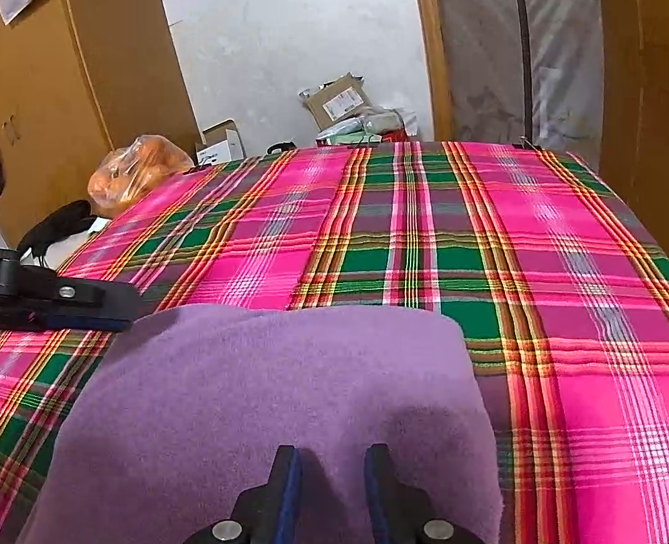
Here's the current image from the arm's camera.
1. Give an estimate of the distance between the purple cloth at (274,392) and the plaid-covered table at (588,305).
8.7 in
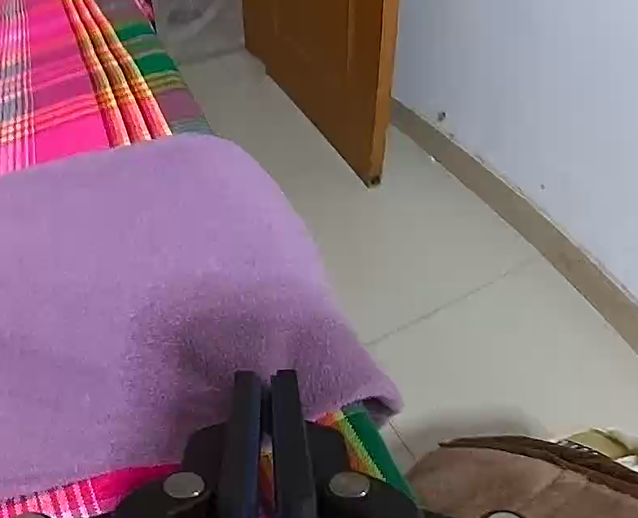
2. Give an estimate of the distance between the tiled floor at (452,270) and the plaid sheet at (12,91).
39.7 in
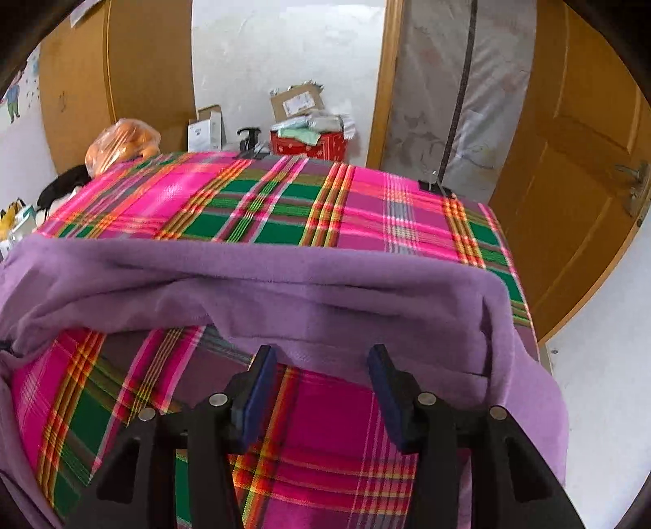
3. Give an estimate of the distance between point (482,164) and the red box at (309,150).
42.7 in
